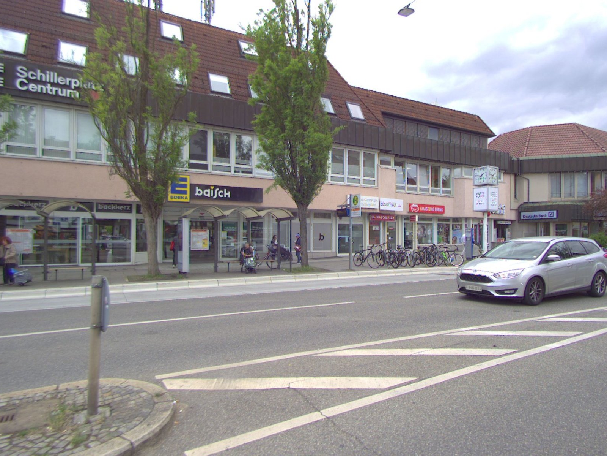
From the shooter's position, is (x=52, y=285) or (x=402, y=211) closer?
(x=52, y=285)

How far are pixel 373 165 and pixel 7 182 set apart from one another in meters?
19.7

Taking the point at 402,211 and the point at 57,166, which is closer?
the point at 57,166

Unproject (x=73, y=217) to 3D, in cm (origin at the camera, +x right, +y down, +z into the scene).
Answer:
(-1101, -46, 1800)

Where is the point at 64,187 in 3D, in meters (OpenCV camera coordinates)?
(-10.73, -1.74, 16.93)

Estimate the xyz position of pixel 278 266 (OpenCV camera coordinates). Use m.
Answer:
(-1.15, 1.74, 17.36)

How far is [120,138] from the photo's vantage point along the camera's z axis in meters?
13.3

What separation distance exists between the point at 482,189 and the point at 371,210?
7.49 m

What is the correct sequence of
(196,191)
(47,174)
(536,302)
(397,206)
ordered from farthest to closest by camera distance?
(397,206) > (196,191) > (47,174) > (536,302)

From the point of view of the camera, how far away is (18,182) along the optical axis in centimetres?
1617

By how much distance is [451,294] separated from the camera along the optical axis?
361 inches

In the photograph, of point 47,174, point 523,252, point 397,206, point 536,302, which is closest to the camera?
point 536,302

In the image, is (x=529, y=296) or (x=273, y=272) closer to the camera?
(x=529, y=296)

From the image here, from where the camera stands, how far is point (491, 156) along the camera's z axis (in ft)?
103

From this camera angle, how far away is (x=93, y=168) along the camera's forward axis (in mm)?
17447

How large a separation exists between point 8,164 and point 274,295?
1417cm

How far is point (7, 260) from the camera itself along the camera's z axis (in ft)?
40.6

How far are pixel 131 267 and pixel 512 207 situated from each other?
32.5 metres

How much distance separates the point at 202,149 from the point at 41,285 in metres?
10.2

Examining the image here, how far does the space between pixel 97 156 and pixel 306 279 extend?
11.9 metres

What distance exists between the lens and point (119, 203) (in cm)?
1888

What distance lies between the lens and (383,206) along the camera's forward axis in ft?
83.8

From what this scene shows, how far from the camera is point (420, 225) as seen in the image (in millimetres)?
29800
